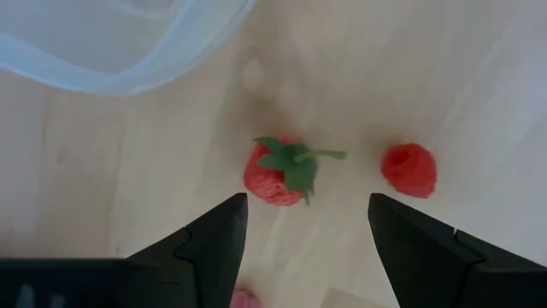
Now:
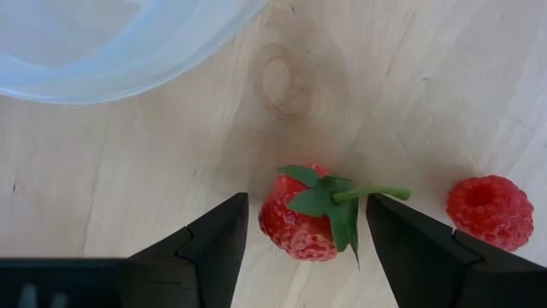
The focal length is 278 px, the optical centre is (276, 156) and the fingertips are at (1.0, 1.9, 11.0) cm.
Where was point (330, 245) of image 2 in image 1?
[290, 192]
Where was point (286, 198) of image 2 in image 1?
[259, 158]
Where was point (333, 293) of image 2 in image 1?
[300, 233]
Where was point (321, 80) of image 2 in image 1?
[287, 74]
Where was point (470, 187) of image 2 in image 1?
[394, 152]
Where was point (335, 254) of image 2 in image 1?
[297, 200]
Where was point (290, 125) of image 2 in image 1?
[265, 106]
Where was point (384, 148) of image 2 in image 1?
[334, 123]
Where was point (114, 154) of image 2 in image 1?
[132, 133]
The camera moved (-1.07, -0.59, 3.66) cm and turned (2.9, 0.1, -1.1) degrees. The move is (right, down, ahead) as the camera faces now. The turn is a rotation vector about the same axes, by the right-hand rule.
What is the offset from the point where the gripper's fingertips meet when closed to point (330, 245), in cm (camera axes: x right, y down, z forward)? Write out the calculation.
Same point in image 1: (290, 192)
Lens distortion: small
Corrected for the turn = (290, 192) rotated by (-2.9, -0.1, 1.1) degrees = (289, 207)
Shift in x = 289 - 330 = -41 px
Pixels from centre = 289 - 276 = 13 px
Depth = (focal length · move right - pixels from centre · move ahead) / shift = (278 · (-1.07) - 13 · 3.66) / (-41) = (-297.46 - 47.58) / (-41) = -345.04 / (-41) = 8.4 cm
Right of the camera = (x - centre x) · depth / focal length = (330 - 276) · 8.4 / 278 = 1.6 cm
Down from the camera = (y - centre y) · depth / focal length = (245 - 156) · 8.4 / 278 = 2.7 cm
Offset = (right, down, depth) - fingertips = (1.6, 2.7, 8.4) - (1.0, 1.9, 11.0) = (0.6, 0.8, -2.6) cm
Is that point where the fingertips would close? maybe
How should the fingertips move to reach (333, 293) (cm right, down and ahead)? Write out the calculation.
Same point in image 1: (300, 233)
Lens distortion: small
Corrected for the turn = (300, 233) rotated by (-2.9, -0.1, 1.1) degrees = (298, 249)
Shift in y = 249 - 293 = -44 px
Pixels from centre = 249 - 156 = 93 px
Depth = (focal length · move down - pixels from centre · move ahead) / shift = (278 · (-0.59) - 93 · 3.66) / (-44) = (-164.02 - 340.38) / (-44) = -504.4 / (-44) = 11.5 cm
Right of the camera = (x - centre x) · depth / focal length = (333 - 276) · 11.5 / 278 = 2.4 cm
Down from the camera = (y - centre y) · depth / focal length = (293 - 156) · 11.5 / 278 = 5.7 cm
Offset = (right, down, depth) - fingertips = (2.4, 5.7, 11.5) - (1.0, 1.9, 11.0) = (1.4, 3.8, 0.5) cm
Is that point where the fingertips would close? no
